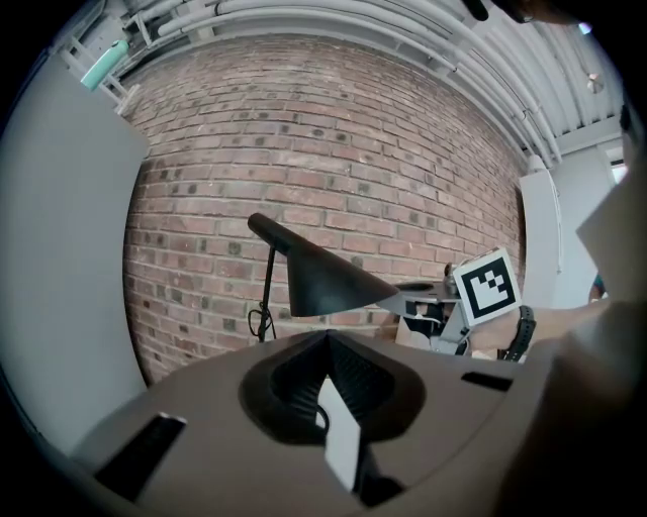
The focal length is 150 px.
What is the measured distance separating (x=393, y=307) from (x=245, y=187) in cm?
47.4

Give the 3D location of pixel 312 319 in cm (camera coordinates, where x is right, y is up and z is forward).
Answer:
(-3.5, -18.1, 43.2)

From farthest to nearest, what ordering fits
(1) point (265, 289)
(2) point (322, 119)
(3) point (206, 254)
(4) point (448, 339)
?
(2) point (322, 119) > (3) point (206, 254) > (1) point (265, 289) > (4) point (448, 339)

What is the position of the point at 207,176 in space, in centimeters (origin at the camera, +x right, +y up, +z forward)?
(-36.3, 25.7, 37.0)

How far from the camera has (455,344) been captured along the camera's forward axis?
136 millimetres

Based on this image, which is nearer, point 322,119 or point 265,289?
point 265,289

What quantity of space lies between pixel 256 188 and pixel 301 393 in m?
0.471

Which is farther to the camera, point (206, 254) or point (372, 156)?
point (372, 156)

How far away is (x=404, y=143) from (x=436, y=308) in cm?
62.1

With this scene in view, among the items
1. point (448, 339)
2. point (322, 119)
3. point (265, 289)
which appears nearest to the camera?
point (448, 339)

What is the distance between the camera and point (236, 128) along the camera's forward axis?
375 millimetres

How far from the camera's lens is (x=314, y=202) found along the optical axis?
0.426 m

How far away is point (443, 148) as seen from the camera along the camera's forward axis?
0.503 metres

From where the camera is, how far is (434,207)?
1.620 feet

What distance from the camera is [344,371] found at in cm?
8.2

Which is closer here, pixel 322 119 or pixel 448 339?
pixel 448 339

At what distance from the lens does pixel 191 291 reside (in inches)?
14.66

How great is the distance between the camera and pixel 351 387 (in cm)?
7.5

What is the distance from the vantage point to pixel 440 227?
500 mm

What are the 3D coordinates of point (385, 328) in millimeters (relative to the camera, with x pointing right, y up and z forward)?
(205, -237, 469)

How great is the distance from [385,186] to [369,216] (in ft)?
0.421

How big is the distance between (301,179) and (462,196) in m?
0.700

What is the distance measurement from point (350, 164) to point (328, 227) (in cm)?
22.6
